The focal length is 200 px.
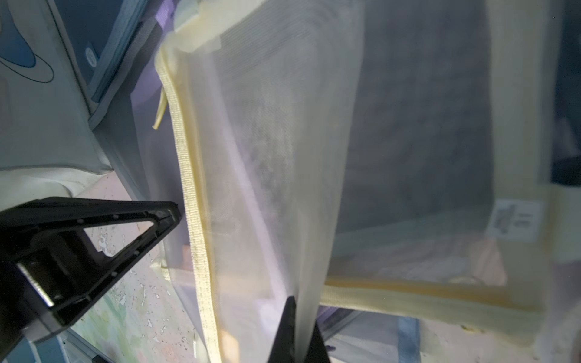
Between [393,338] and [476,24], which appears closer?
[476,24]

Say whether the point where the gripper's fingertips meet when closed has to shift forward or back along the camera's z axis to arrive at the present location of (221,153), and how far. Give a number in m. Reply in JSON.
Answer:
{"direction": "forward", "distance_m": 0.033}

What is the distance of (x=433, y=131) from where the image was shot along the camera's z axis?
86mm

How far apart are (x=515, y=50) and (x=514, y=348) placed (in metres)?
0.134

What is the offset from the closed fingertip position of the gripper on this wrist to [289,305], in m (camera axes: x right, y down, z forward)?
(-0.002, -0.005, -0.010)

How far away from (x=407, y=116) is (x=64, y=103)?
0.336 metres

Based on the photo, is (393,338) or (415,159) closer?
(415,159)

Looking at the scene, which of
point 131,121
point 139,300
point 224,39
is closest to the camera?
point 224,39

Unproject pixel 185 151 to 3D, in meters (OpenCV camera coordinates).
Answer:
(-0.067, -0.021, 0.127)

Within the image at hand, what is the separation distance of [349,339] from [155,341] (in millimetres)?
297

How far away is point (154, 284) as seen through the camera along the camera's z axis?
0.260m

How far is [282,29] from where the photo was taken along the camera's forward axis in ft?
0.331

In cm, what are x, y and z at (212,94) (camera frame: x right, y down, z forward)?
(-4.9, -5.2, 12.4)

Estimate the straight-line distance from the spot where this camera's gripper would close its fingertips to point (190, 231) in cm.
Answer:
8.5

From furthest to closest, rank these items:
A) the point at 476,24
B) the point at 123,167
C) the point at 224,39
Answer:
the point at 123,167
the point at 224,39
the point at 476,24

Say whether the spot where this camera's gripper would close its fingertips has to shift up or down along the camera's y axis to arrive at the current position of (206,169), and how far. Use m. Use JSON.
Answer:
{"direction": "up", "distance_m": 0.061}

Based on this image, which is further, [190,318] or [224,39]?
[190,318]

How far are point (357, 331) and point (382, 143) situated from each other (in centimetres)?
12.6

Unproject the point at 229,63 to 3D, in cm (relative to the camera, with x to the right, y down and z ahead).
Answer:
(-3.7, -6.6, 11.7)

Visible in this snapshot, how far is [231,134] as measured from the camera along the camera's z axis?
12.5 centimetres

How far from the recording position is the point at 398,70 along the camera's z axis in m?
0.088

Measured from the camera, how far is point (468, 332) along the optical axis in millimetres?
116

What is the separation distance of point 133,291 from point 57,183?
0.526 feet

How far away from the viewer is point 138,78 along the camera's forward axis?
0.173 metres

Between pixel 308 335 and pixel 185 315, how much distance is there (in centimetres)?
24.0

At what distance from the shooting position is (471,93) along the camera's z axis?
0.261ft

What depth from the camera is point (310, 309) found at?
0.272ft
